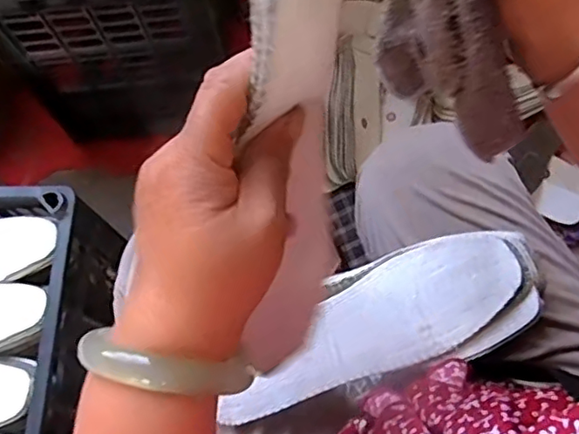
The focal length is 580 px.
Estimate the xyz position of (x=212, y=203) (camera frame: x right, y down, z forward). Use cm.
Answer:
(-2.9, -0.5, 22.6)

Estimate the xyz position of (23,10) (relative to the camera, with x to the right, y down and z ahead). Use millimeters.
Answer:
(-302, -235, 666)

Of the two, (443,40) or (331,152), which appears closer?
(443,40)

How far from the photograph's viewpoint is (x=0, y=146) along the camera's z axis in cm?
92.0

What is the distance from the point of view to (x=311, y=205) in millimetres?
306

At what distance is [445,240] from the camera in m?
0.409

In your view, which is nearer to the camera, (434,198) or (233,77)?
(233,77)

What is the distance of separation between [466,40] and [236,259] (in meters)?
0.137

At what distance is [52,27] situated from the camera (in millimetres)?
697

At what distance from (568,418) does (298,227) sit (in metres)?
0.154

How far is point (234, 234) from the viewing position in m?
0.230

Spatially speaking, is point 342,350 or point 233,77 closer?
point 233,77

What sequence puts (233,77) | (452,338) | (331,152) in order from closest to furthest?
(233,77)
(452,338)
(331,152)

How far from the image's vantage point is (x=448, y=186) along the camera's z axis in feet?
1.505

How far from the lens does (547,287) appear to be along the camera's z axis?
42.4 cm

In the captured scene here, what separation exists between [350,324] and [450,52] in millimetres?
209

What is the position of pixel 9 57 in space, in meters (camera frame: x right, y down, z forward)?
(-0.349, -0.199, 0.734)

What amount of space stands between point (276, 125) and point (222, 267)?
0.069 metres

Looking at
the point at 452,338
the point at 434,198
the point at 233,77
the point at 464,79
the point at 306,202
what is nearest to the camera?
the point at 233,77

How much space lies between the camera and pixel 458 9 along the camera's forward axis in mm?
243

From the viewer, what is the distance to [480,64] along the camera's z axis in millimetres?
253

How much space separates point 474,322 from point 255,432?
16.4cm

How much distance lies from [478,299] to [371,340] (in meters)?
0.078
